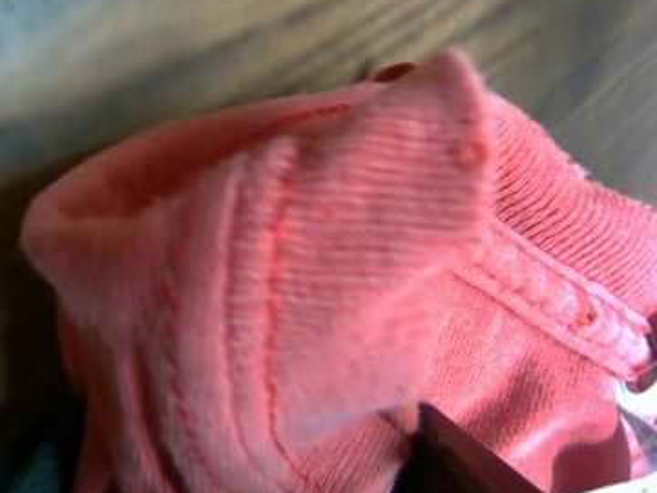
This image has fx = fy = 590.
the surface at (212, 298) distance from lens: 65 millimetres
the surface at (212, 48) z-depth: 93 millimetres
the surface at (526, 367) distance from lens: 103 millimetres
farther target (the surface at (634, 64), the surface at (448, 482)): The surface at (634, 64)
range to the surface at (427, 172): 71 millimetres
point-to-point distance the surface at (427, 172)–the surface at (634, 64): 178 millimetres
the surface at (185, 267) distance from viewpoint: 65 millimetres
